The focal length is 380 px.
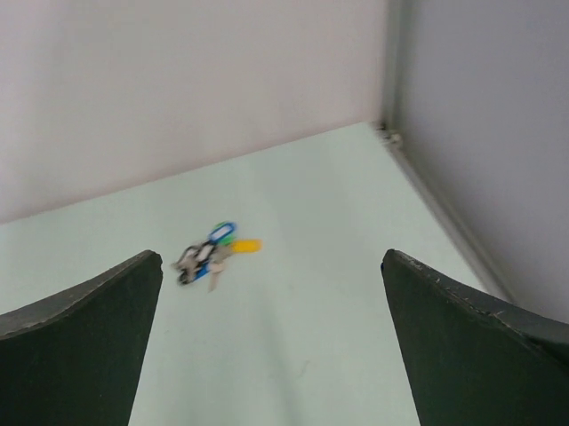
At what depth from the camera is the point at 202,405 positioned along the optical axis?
459mm

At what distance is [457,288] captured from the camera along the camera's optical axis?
10.4cm

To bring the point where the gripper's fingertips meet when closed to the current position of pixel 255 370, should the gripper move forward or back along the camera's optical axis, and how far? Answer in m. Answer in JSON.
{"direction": "forward", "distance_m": 0.329}

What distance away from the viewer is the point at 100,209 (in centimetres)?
70.7

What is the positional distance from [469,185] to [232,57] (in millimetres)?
422

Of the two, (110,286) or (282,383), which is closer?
(110,286)

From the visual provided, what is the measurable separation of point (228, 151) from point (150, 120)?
157mm

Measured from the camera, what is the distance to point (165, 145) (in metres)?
0.696

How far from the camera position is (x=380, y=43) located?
0.666m

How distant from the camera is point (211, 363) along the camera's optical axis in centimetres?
49.1

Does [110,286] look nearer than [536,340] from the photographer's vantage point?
No

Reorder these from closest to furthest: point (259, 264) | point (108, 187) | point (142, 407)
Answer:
point (142, 407) < point (259, 264) < point (108, 187)

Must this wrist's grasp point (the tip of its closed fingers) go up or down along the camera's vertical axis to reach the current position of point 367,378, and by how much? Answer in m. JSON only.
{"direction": "down", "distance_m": 0.179}

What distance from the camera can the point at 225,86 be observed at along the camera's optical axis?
0.646 m

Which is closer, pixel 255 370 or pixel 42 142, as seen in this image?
pixel 255 370

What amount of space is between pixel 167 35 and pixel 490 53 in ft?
1.444

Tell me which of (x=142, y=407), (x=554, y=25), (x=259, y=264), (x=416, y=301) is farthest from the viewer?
(x=259, y=264)

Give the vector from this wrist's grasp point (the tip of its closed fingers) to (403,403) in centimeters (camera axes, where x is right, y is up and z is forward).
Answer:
(13.9, -19.8, 28.3)

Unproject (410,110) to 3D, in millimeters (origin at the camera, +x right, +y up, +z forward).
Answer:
(230, 188, 707)

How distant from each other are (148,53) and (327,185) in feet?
1.167

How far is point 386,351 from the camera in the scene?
473 millimetres

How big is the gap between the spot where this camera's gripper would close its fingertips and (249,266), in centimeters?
43.8

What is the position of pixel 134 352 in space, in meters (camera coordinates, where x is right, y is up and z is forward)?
(-0.048, -0.045, 0.120)

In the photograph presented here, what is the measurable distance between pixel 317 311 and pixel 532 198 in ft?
0.985

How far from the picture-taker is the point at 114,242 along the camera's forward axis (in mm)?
648

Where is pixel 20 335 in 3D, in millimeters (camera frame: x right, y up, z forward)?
(-47, -22, 66)

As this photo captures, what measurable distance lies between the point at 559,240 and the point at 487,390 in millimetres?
453
